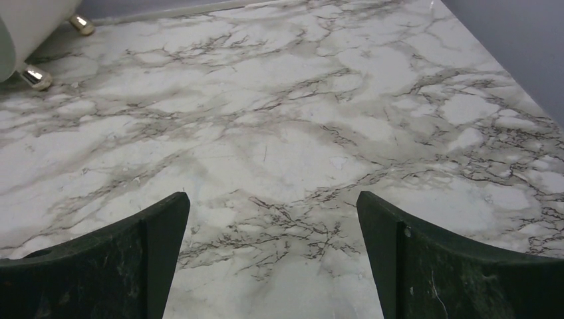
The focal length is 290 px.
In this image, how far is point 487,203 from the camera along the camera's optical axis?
0.757ft

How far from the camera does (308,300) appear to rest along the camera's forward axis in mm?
198

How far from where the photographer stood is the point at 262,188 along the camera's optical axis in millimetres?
253

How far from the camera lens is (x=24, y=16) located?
31.1cm

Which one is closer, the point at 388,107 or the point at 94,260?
the point at 94,260

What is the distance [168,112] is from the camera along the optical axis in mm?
318

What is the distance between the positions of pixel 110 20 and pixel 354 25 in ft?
1.252

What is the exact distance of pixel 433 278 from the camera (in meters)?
0.075

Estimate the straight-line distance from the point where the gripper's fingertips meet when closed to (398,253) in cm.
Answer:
7.0

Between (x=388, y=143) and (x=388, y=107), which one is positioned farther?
(x=388, y=107)

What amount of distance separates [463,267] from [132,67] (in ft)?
1.375

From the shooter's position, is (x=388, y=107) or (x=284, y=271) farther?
(x=388, y=107)

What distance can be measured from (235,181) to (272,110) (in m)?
0.093

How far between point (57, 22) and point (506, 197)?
546 mm

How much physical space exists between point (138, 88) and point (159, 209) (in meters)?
0.284

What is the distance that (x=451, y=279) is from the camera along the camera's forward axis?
6.7 cm

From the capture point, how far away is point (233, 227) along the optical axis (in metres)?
0.233

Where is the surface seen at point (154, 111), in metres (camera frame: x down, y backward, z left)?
(-0.056, -0.322, 0.145)

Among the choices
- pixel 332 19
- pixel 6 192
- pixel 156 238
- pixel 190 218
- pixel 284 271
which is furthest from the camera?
pixel 332 19

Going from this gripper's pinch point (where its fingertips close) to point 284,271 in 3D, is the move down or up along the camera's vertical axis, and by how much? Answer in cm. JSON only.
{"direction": "down", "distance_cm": 6.2}

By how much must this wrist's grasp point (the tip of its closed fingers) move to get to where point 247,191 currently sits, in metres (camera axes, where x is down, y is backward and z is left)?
(0.008, -0.104, 0.025)

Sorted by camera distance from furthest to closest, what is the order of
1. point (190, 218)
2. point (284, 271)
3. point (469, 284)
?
point (190, 218), point (284, 271), point (469, 284)

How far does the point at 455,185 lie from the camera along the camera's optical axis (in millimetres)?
242

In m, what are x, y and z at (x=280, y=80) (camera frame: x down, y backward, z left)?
(-0.095, -0.338, 0.004)

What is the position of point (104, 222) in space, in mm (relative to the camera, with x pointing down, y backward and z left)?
(52, -243, 153)

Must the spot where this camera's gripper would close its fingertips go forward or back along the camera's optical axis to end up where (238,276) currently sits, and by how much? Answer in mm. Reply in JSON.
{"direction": "forward", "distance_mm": 61}

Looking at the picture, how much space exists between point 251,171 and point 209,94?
123 millimetres
